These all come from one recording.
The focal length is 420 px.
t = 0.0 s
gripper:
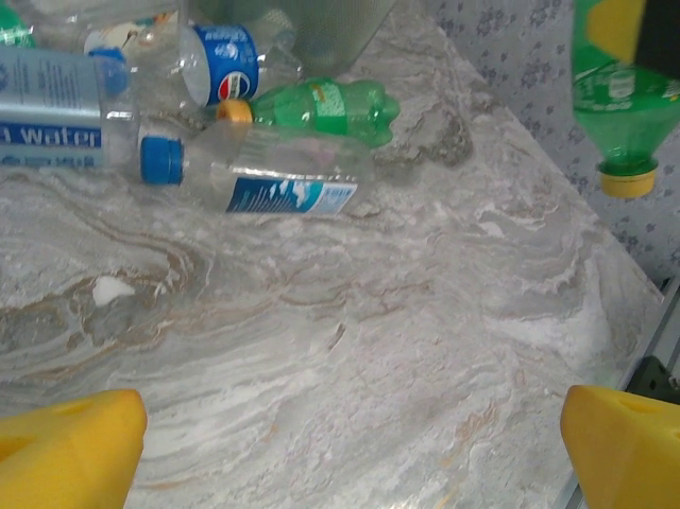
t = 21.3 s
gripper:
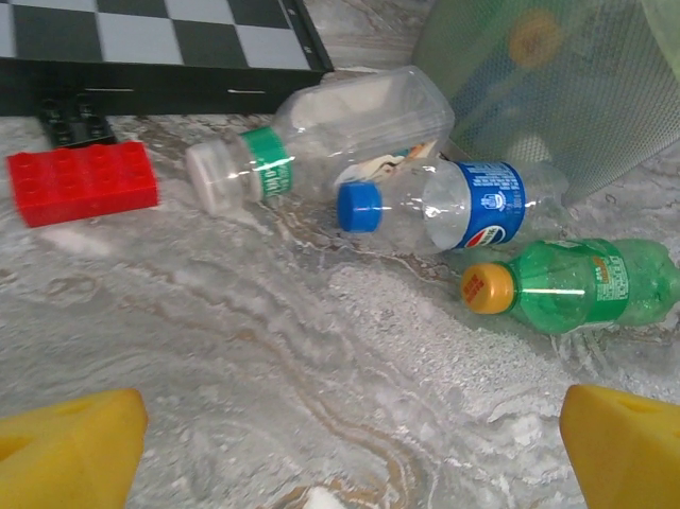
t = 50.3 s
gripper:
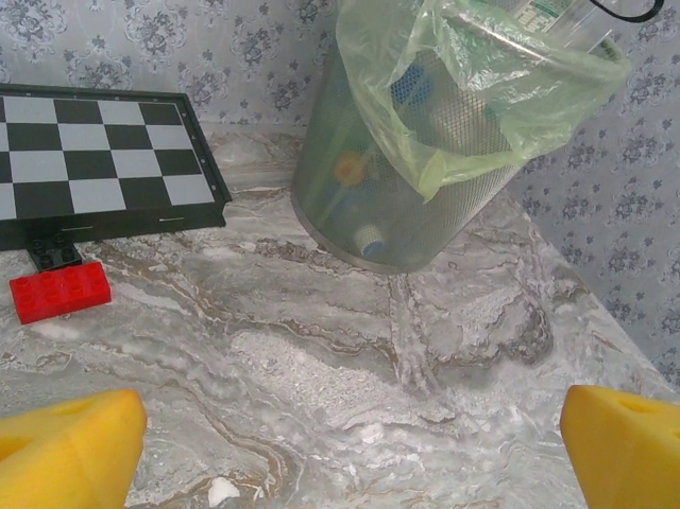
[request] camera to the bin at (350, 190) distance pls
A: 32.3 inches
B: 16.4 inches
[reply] B
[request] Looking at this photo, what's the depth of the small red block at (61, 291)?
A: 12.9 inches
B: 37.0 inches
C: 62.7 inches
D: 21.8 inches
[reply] A
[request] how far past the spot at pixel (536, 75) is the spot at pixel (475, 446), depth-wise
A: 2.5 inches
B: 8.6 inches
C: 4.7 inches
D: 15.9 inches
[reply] C
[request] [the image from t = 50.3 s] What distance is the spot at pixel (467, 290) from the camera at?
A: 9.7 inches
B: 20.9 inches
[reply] B
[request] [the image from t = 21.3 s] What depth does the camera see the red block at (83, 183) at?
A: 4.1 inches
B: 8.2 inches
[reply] B
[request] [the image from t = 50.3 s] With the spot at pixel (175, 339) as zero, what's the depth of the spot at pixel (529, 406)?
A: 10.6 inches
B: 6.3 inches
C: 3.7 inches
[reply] C
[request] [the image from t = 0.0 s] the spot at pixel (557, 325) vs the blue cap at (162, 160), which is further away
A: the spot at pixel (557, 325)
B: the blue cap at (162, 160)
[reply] A
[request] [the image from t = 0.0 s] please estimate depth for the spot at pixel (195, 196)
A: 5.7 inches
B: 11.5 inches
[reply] B
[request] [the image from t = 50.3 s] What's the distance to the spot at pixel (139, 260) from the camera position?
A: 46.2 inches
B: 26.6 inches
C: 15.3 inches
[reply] C
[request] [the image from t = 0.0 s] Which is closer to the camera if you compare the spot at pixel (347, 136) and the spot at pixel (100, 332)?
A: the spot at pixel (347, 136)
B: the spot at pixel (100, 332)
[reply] B
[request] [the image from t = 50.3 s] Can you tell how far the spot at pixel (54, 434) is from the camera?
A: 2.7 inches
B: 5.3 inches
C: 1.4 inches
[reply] A
